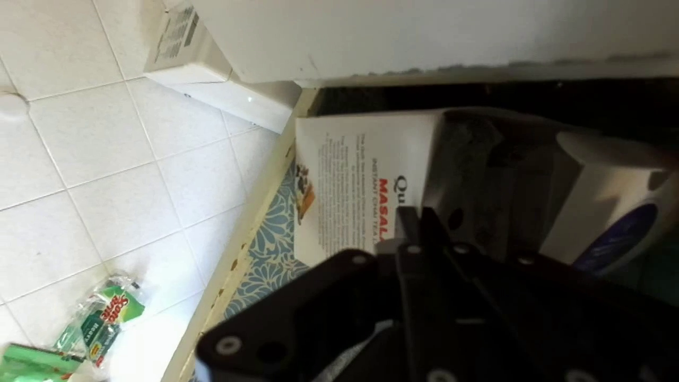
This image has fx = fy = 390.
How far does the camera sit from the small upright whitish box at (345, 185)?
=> Along the camera's viewing axis, the small upright whitish box at (345, 185) is 20.1cm out.
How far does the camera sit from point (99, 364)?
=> Along the camera's viewing axis, point (99, 364) is 52.2cm out.
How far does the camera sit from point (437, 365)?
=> Along the camera's viewing axis, point (437, 365) is 7.2cm out.
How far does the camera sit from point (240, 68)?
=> Along the camera's viewing axis, point (240, 68) is 23.4cm out.
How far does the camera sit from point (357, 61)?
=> Along the camera's viewing axis, point (357, 61) is 14.8cm out.
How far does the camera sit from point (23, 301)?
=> Along the camera's viewing axis, point (23, 301) is 48.4cm out.
